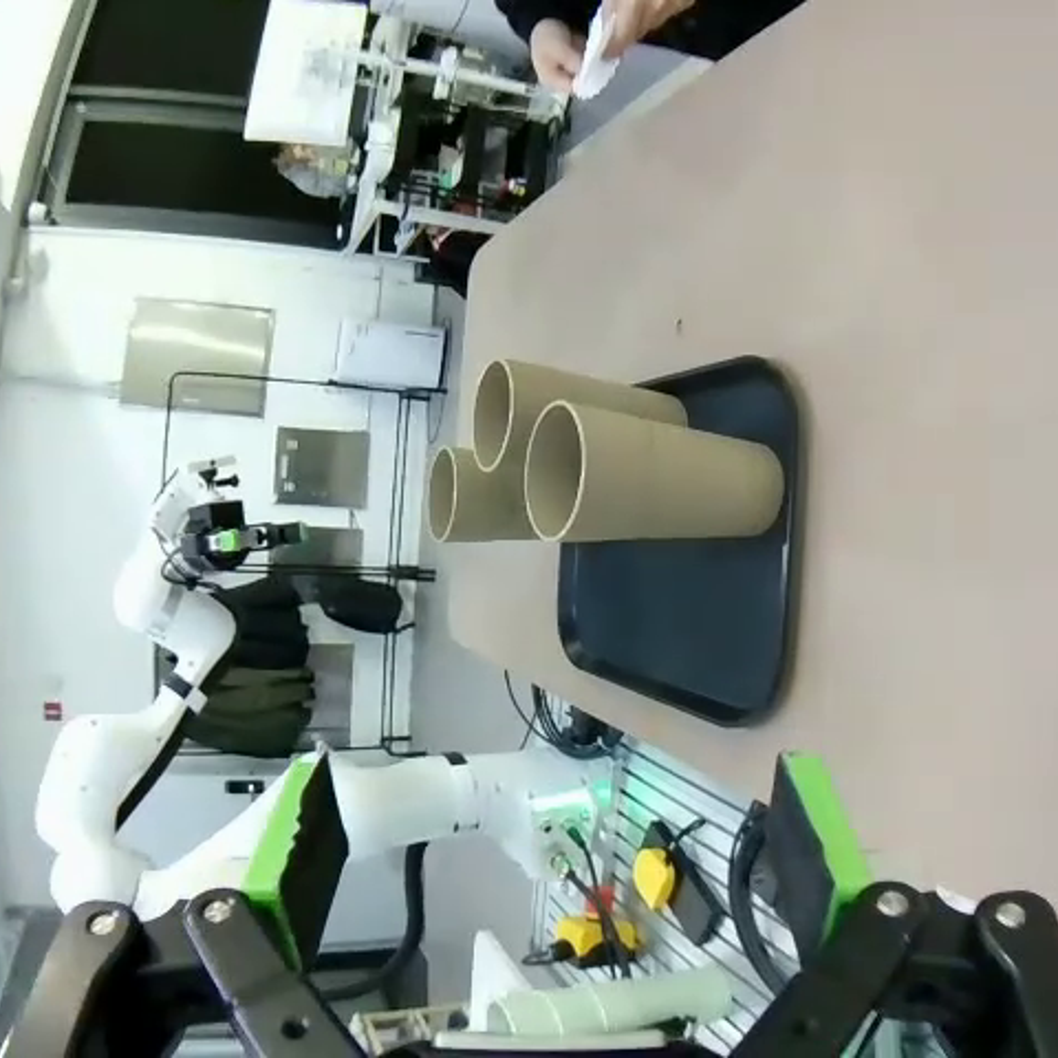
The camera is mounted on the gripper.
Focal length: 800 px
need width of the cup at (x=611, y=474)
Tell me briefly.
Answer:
7.3 cm
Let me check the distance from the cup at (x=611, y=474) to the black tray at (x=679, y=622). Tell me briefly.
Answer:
Best guess: 21.6 cm.
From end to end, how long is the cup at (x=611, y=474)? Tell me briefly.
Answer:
Best guess, 17.2 cm.
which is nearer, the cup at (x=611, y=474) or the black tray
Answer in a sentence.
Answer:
It's the cup.
